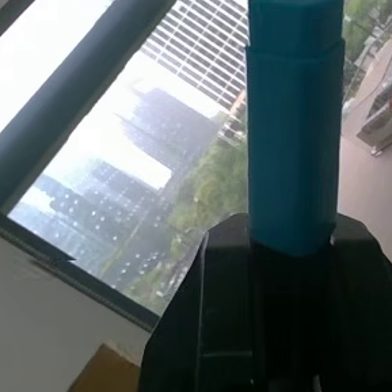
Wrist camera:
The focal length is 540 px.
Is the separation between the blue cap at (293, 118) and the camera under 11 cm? Yes
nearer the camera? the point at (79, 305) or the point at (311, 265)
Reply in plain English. That's the point at (311, 265).
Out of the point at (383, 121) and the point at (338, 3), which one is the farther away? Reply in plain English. The point at (383, 121) is the farther one.
